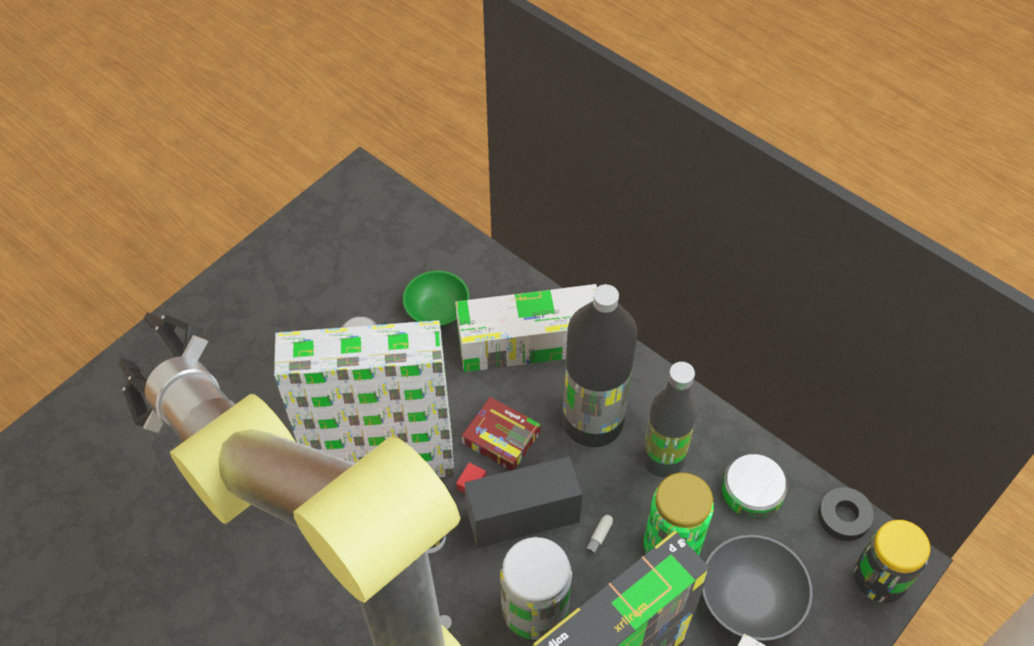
Query: How far away from the viewer does the surface at (x=560, y=355) sit, in metres? Format: JSON
Result: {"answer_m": 1.72}
Query: What is the direct line distance between the box at pixel (x=501, y=434) and the surface at (x=905, y=440), in metres? Format: JSON
Result: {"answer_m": 0.79}
Query: Given 3.5 m, is the box at pixel (x=501, y=434) nearer the camera than that? Format: JSON
Result: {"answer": true}
Query: Work out which of the surface at (x=456, y=327) and the surface at (x=523, y=598) is closer to the camera. Format: JSON
Result: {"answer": "surface at (x=523, y=598)"}
Query: How far into the scene is the plug at pixel (x=599, y=534), counting from the camera, in metres? Format: JSON
Result: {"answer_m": 1.56}
Query: From this vantage point, how far off is the jar at pixel (x=679, y=511), in metres? Format: JSON
Result: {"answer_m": 1.43}
Query: Which one is deeper in the image, the surface at (x=905, y=440) or the surface at (x=783, y=585)? Format: JSON
Result: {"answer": "surface at (x=905, y=440)"}
